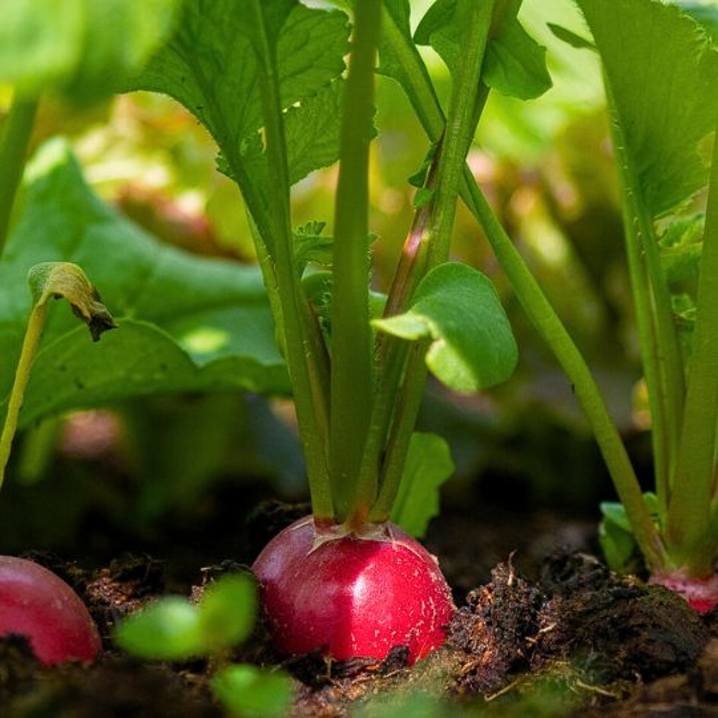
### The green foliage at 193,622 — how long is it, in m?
0.016 meters.

